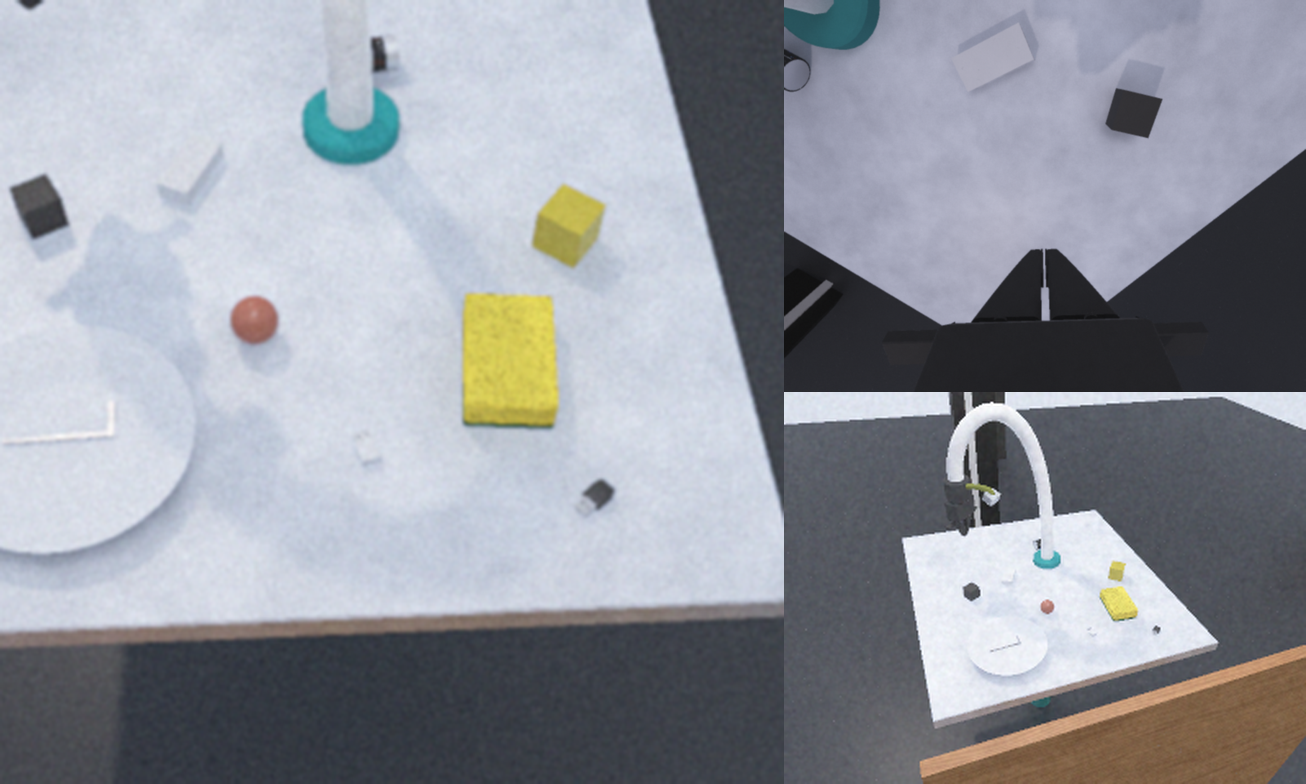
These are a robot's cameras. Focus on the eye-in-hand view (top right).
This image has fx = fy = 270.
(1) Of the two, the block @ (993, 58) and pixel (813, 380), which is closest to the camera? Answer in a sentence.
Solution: The closer one is the block @ (993, 58).
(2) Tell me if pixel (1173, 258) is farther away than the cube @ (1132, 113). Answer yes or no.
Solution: Yes.
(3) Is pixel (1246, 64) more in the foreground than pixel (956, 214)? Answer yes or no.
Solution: Yes.
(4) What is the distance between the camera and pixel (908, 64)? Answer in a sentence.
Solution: It's about 260 mm away.
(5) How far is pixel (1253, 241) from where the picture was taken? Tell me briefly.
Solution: 1169 mm, roughly.
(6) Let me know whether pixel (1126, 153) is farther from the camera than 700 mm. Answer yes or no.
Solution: No.
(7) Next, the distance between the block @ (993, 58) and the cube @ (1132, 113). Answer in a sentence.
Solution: My estimate is 130 mm.
